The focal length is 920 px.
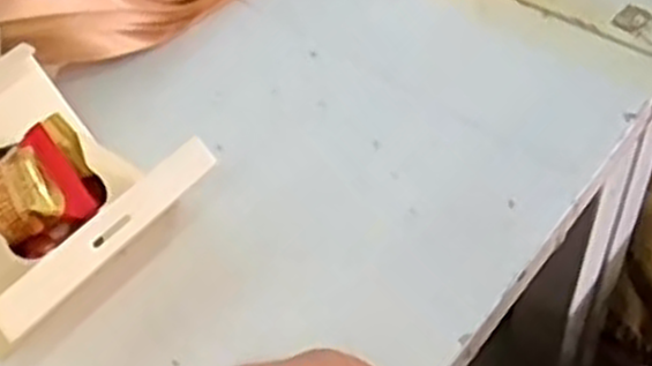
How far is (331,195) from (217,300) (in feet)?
0.293

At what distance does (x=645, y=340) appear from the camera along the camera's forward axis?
1.128m

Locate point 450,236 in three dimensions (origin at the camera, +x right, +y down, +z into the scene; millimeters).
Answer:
(68, 29, 504)

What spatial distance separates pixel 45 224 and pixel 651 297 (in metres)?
0.798

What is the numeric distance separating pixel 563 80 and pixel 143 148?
0.861ft

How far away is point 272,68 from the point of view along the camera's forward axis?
59.6 cm

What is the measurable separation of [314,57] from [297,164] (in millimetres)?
88

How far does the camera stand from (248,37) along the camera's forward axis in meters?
0.612

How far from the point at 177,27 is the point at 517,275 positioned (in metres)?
0.285

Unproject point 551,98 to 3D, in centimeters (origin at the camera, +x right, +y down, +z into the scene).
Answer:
(13.9, -5.2, 55.8)

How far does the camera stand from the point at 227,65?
0.599 m

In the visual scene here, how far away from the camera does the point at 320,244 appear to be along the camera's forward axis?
1.658ft

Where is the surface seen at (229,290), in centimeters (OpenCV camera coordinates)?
(-5.1, 5.6, 49.2)

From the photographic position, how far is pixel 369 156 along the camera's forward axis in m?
0.543

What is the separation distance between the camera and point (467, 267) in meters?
0.488

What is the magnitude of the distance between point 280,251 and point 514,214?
0.428ft

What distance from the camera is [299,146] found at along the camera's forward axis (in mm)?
552

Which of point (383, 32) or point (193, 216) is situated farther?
point (383, 32)

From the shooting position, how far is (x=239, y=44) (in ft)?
2.000
